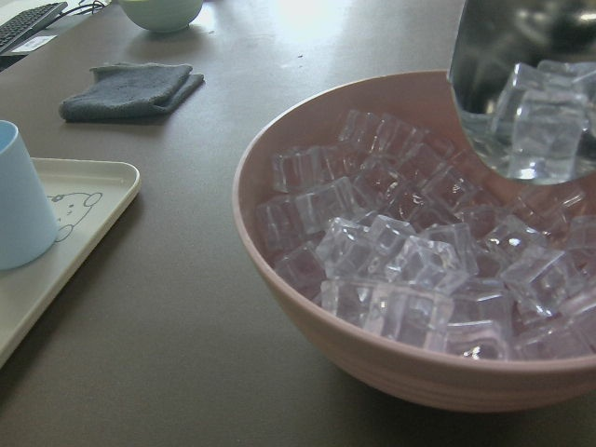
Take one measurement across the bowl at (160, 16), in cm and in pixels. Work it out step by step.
Real span ≈ 10.3 cm
Edges: (128, 16), (196, 16)
Apparent span = 196 - 128 = 68 px
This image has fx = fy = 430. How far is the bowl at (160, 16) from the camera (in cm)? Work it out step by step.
Depth = focal length * real span / apparent span = 430 * 10.3 / 68 = 65.1 cm
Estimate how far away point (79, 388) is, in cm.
23.6
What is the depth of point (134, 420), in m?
0.219
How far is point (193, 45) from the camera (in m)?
0.627
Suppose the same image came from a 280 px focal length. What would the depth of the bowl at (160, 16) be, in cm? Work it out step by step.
Depth = focal length * real span / apparent span = 280 * 10.3 / 68 = 42.4 cm
